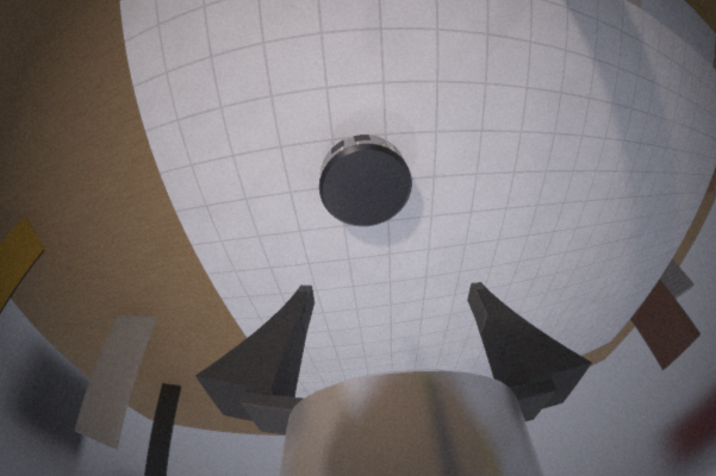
Distance from the claw tips to the can at pixel [365, 181] is estimated at 12 cm.
Considering pixel [604, 17] and pixel [271, 44], the one nearest the gripper tips turns out to be pixel [271, 44].
The end effector points straight at pixel [350, 17] after shifting 3 cm to the left and 18 cm up.
